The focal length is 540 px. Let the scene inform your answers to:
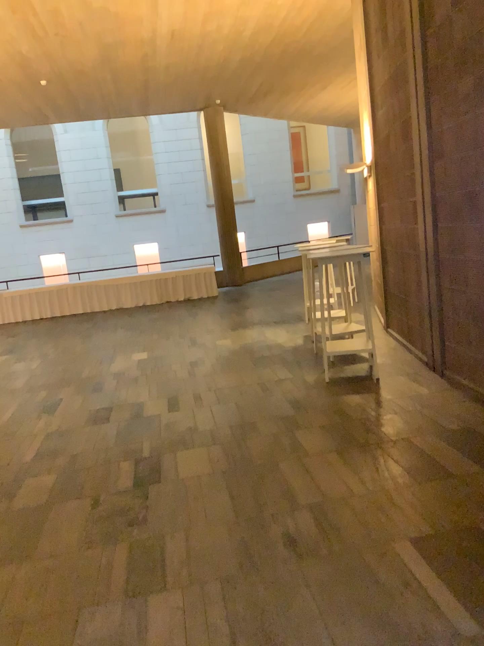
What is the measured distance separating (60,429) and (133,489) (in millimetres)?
1562

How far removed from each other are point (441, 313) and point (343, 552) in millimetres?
2827

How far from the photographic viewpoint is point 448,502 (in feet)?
8.91

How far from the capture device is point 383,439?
3.59 metres

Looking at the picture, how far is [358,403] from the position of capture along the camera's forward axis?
431 cm

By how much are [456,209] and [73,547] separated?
3.52m

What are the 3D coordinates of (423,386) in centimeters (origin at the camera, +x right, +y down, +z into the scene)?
(155, 60, 456)

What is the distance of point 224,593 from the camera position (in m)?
2.24

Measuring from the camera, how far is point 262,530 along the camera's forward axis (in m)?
2.67

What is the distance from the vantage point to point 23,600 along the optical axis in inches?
92.2

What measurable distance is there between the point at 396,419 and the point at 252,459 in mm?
1141

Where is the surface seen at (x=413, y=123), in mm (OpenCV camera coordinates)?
(1519, -1690, 4719)

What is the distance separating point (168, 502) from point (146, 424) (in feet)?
4.71

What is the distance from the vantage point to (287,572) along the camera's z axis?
2.32 m

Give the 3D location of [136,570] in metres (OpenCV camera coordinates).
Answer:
(-0.48, 1.17, 2.46)

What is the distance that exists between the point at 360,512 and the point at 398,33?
4.04 m

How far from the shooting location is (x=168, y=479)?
11.0 feet

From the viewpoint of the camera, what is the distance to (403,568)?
2256 millimetres
